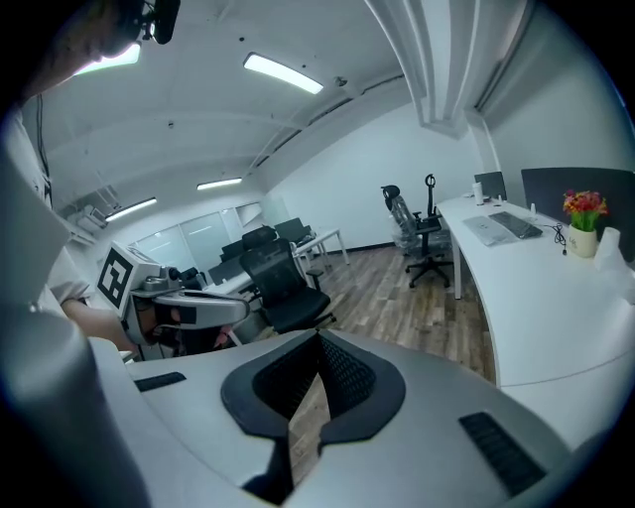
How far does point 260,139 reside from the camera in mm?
3021

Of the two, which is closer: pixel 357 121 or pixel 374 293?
pixel 374 293

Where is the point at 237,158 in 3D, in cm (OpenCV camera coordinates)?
(-231.6, -285.8, 353.1)

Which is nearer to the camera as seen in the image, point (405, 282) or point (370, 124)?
point (405, 282)

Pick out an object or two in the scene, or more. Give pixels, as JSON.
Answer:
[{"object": "table", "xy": [556, 288]}]

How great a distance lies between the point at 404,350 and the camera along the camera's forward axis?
0.067 meters

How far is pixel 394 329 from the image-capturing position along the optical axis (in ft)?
3.699

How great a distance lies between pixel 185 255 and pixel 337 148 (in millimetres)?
4297

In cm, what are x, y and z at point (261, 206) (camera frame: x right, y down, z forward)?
(-193.7, -173.1, 477.3)

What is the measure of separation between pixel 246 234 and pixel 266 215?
12.478 ft

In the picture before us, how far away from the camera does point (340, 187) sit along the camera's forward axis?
10.088ft

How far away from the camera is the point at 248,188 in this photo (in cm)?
429.6

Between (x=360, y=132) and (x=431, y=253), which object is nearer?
(x=431, y=253)

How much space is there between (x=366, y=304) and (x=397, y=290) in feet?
1.323

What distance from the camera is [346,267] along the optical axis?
9.410 feet

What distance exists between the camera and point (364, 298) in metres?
1.738

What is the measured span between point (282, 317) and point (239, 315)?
1064 millimetres

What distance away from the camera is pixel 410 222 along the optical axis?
149.5 cm
